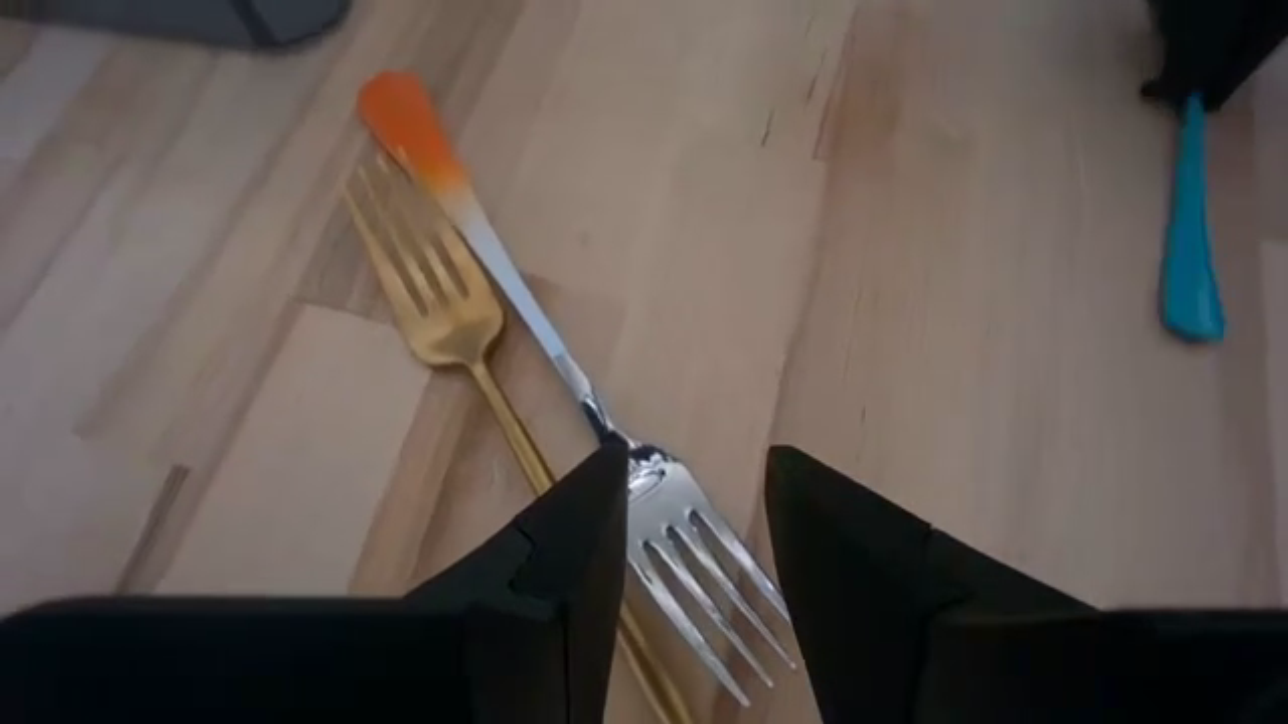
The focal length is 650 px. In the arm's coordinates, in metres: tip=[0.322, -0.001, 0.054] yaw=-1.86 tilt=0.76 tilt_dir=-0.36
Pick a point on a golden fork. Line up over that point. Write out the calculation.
Golden fork: pixel (449, 314)
Going straight down, the gripper lands at: (676, 536)
Error right in the picture ≈ -0.062 m
Error up in the picture ≈ 0.060 m
Picture right, in the arm's axes = (cos(yaw), sin(yaw)) = (cos(-1.86), sin(-1.86)) = (-0.285, -0.958)
Picture up, in the arm's axes = (-sin(yaw), cos(yaw)) = (0.958, -0.285)
Move = error right × picture right + error up × picture up = -0.062 × (-0.285, -0.958) + 0.060 × (0.958, -0.285) = (0.075, 0.042) m
Target = tip + move = (0.322, -0.001) + (0.075, 0.042) = (0.397, 0.041) m
Length of the move = √(0.075² + 0.042²) = 0.086 m
Lined up before moving (within 0.02 m)? 0.086 ≥ 0.02, so no
